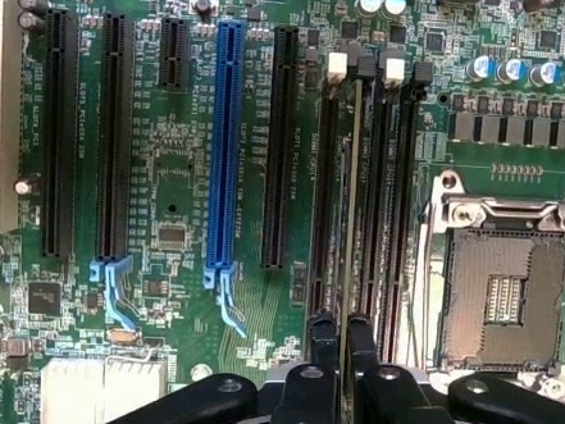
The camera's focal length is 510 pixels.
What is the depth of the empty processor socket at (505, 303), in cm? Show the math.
Physical size ≈ 5.8 cm
Edge pixels: (500, 370), (511, 230)
Size in the image = √((511 - 500)² + (370 - 230)²) = 140 px
Distance = focal length × physical size / size in the image = 510 × 5.8 / 140 = 21.1 cm
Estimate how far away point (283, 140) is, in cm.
18.6
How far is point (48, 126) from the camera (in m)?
0.18
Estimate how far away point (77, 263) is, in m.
0.19
